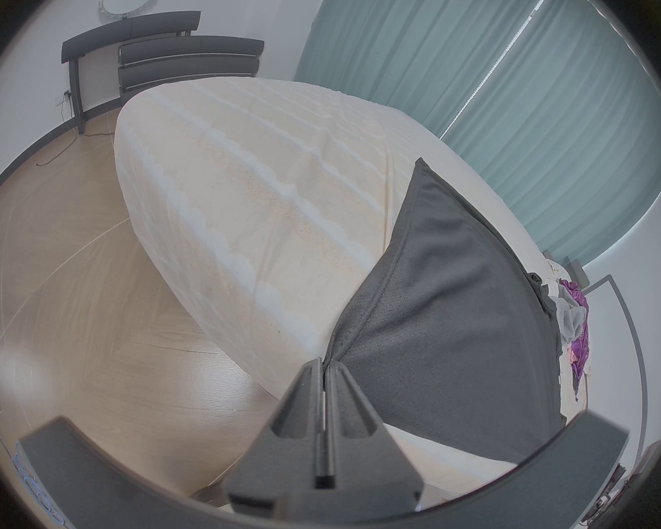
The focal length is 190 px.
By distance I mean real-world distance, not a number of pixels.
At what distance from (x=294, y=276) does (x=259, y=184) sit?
0.294 ft

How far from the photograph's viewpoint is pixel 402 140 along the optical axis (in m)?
0.43

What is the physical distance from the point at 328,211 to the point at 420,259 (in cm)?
9.7

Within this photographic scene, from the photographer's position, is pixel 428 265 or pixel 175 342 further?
pixel 175 342

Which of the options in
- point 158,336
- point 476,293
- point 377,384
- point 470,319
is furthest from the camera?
point 158,336

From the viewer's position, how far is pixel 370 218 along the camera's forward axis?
184 mm

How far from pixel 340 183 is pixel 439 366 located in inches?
7.69

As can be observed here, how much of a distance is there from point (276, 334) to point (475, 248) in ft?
0.94

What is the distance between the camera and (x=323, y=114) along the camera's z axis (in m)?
0.31

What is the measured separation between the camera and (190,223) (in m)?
0.12

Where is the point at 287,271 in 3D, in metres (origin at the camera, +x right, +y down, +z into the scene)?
(-0.029, 0.005, 0.125)

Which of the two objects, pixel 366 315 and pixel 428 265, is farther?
pixel 428 265

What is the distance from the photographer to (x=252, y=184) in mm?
148

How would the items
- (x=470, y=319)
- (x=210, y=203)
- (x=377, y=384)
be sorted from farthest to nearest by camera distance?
(x=470, y=319)
(x=210, y=203)
(x=377, y=384)

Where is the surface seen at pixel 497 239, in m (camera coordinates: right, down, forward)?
(0.362, -0.054, 0.328)

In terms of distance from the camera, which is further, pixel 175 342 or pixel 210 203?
pixel 175 342

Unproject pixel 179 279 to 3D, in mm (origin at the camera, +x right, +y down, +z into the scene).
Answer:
(-193, 18, 200)

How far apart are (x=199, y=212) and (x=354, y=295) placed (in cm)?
13.4

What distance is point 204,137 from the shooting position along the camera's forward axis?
0.16 meters

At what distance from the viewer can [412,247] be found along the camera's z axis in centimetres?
17.6

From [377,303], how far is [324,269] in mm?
45

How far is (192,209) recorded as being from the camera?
0.414 feet

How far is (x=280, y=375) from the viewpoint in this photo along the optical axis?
137mm
